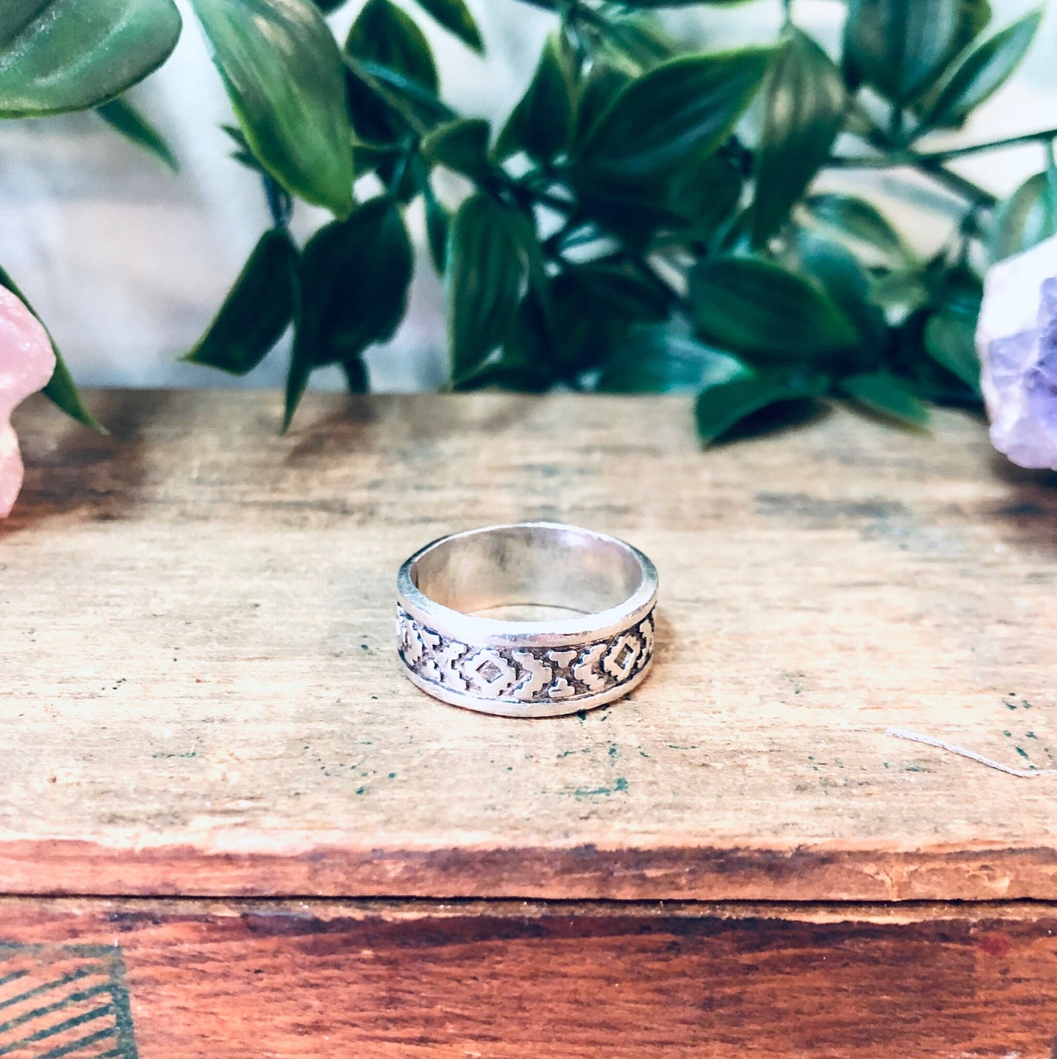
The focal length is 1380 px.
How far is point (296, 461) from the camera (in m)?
0.160
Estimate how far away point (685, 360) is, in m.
0.187
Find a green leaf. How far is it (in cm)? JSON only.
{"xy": [349, 291], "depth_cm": 15.8}
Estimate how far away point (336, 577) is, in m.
0.136
